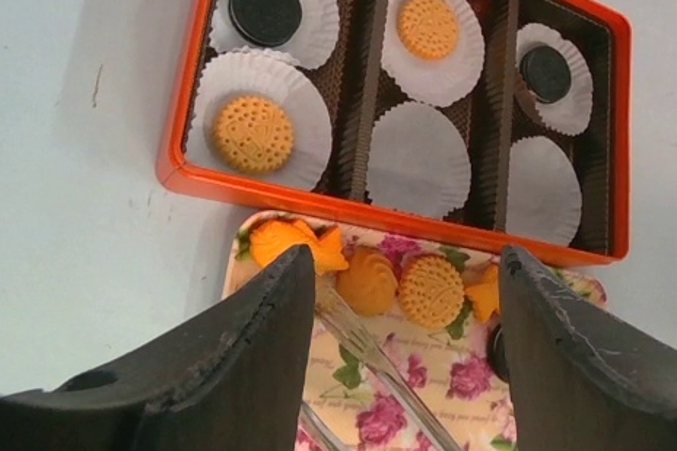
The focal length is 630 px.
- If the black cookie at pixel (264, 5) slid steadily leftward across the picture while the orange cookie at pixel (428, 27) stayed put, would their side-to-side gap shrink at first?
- no
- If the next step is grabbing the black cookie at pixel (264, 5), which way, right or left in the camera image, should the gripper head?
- left
